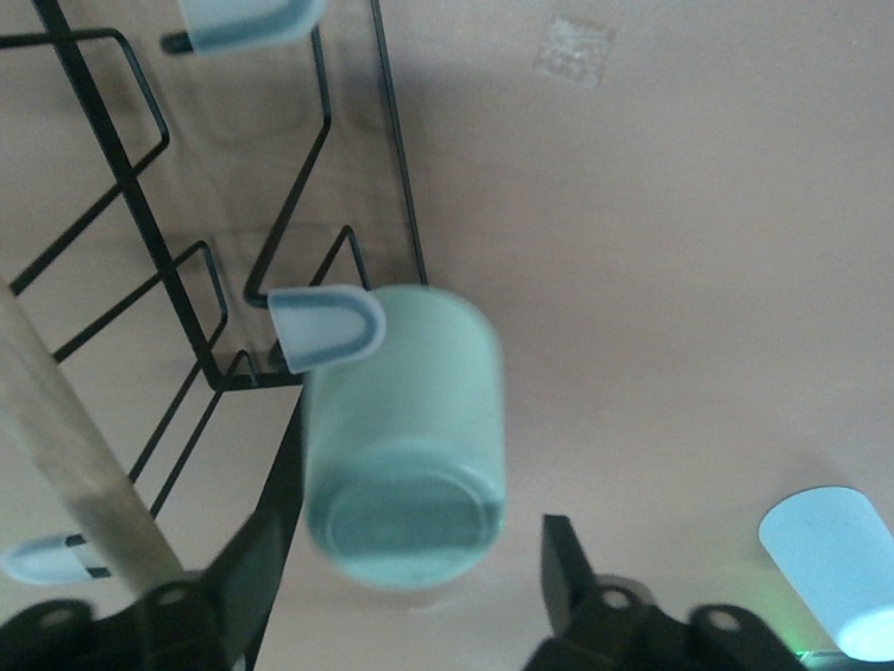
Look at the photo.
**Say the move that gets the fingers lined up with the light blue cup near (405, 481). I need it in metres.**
left: 0.002 m / up: 0.019 m

